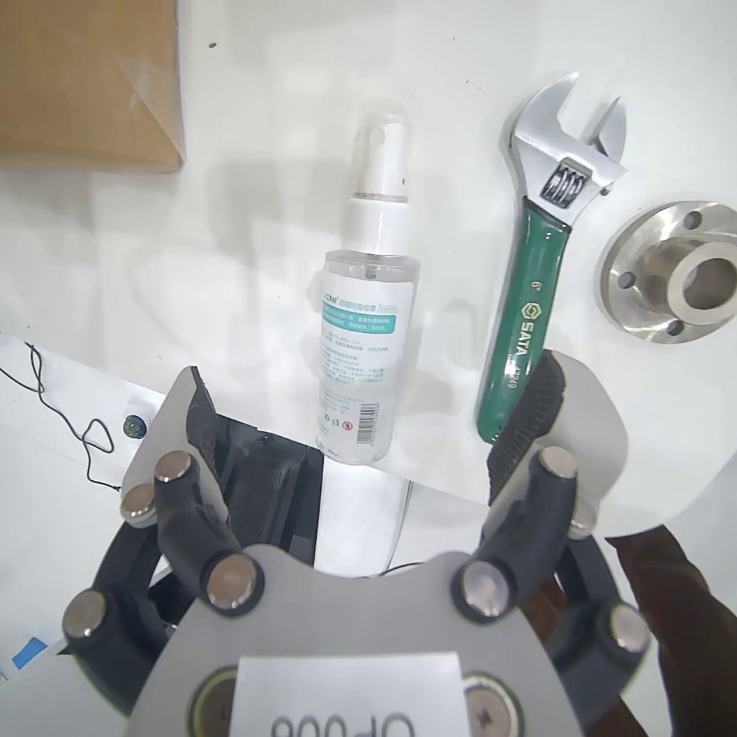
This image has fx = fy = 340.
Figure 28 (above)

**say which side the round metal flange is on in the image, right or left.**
right

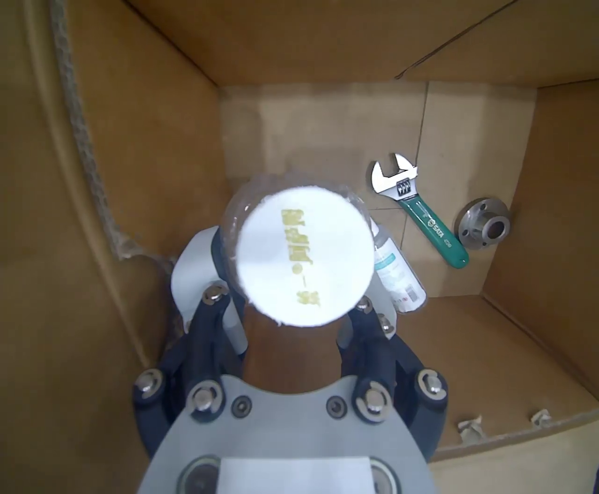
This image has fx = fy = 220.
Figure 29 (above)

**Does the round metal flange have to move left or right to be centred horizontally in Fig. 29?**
left

